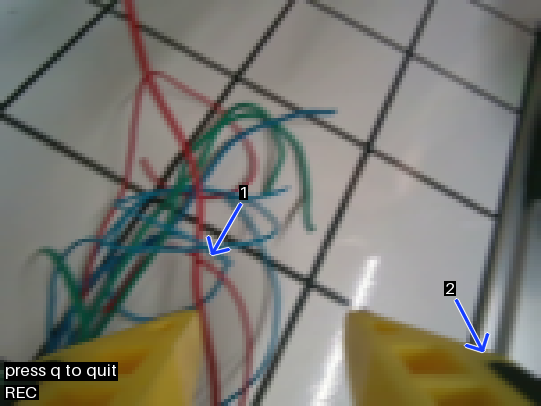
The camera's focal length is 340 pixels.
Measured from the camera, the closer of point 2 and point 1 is point 2.
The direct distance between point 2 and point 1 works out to 13.6 cm.
